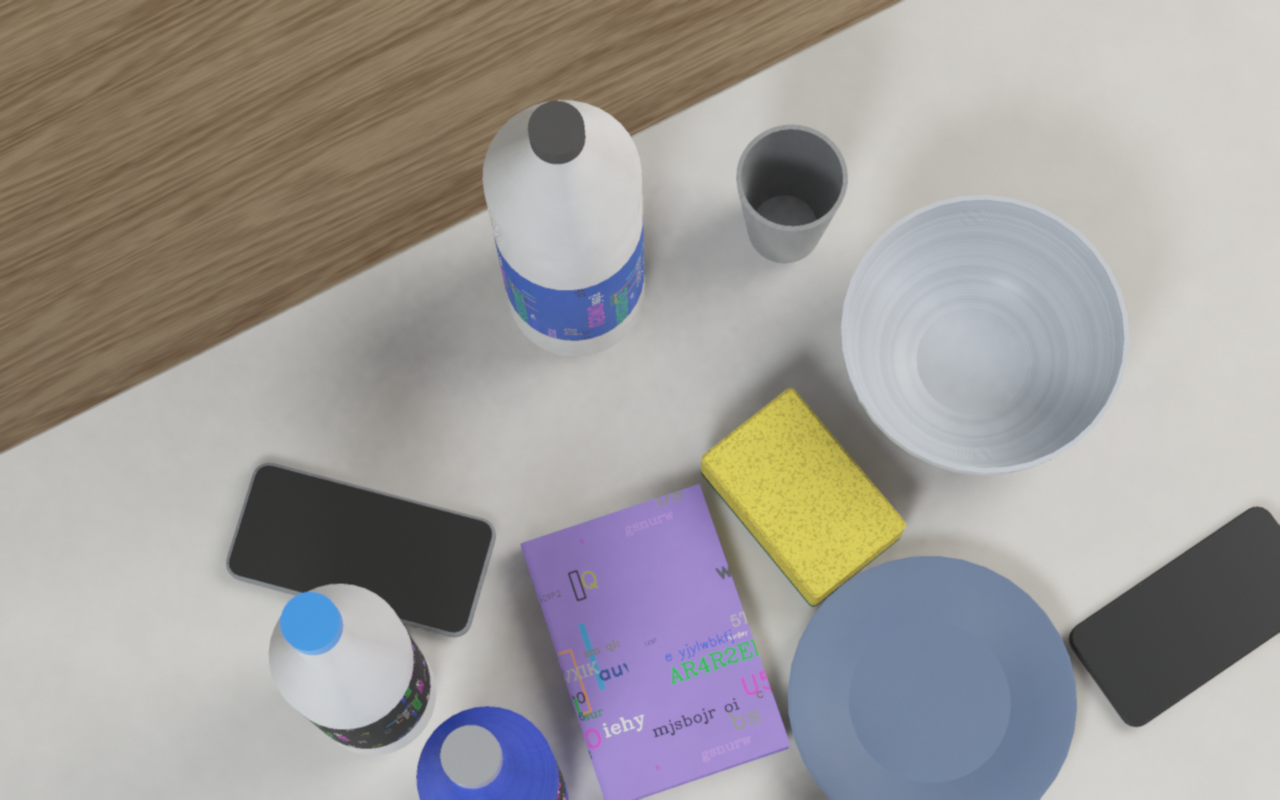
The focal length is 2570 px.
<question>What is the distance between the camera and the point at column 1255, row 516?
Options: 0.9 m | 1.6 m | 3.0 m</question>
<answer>1.6 m</answer>
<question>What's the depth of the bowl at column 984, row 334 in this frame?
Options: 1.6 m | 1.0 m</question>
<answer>1.6 m</answer>
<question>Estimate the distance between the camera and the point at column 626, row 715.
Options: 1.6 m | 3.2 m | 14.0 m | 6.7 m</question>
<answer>1.6 m</answer>
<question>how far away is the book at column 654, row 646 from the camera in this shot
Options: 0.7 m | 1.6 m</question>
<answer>1.6 m</answer>
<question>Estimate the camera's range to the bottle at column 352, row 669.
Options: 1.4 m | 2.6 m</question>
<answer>1.4 m</answer>
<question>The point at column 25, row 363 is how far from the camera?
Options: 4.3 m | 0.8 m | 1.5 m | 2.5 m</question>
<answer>2.5 m</answer>
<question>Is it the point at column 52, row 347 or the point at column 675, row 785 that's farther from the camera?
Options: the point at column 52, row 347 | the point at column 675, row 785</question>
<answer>the point at column 52, row 347</answer>
